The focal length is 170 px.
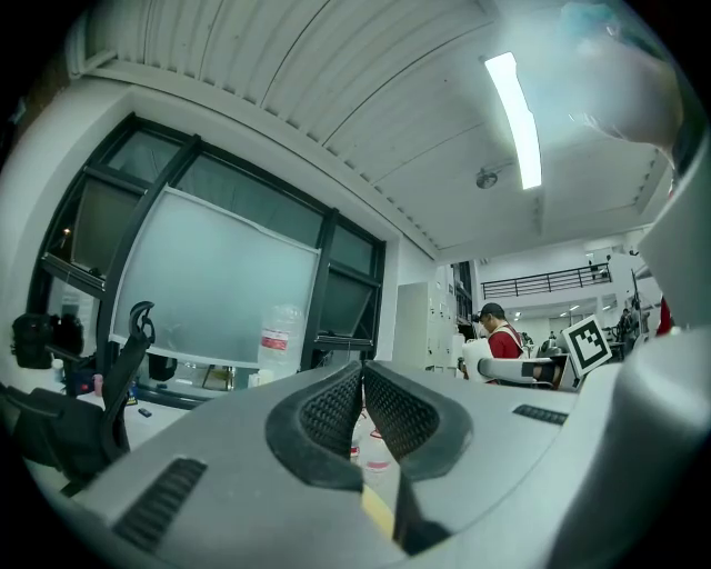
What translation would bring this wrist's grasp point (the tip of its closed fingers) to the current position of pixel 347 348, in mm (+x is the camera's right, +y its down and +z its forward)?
(-123, 665, 1645)

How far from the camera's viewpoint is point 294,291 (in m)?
1.550

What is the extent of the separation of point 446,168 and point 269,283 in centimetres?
207.6

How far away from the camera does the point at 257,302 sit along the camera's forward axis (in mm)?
1300

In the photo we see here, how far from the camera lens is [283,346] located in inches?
33.21

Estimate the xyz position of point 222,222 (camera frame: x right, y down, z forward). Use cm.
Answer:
(-112.9, -50.2, 113.8)

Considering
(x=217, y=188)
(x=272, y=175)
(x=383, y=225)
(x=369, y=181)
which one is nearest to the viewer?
(x=217, y=188)

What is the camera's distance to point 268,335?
0.840m

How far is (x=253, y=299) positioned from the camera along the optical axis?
128.3cm

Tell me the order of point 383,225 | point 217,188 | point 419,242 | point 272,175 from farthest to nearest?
point 419,242 > point 383,225 > point 272,175 > point 217,188

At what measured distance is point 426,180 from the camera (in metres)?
1.626

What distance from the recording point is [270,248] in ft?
4.665

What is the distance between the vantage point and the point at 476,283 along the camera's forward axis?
627.2 cm

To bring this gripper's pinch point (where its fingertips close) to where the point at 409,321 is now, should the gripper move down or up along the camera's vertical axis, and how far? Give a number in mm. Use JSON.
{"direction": "down", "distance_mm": 382}

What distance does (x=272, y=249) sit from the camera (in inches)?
56.54

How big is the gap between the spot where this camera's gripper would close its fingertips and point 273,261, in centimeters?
155.6

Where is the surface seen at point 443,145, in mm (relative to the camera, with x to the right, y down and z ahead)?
(791, -1269, 1185)

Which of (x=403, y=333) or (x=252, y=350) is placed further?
(x=403, y=333)

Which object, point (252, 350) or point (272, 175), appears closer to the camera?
point (252, 350)

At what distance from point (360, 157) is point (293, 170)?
67.9 centimetres

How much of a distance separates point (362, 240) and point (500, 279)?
721.1 centimetres

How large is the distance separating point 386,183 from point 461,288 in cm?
469.1

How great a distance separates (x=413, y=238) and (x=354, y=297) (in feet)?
4.258

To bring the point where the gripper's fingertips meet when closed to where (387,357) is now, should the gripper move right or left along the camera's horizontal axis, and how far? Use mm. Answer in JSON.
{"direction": "right", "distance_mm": 333}

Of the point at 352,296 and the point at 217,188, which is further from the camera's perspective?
the point at 352,296

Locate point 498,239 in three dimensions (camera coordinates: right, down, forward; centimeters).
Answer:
(231.0, -71.1, 224.4)

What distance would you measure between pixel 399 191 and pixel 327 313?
1.700 metres
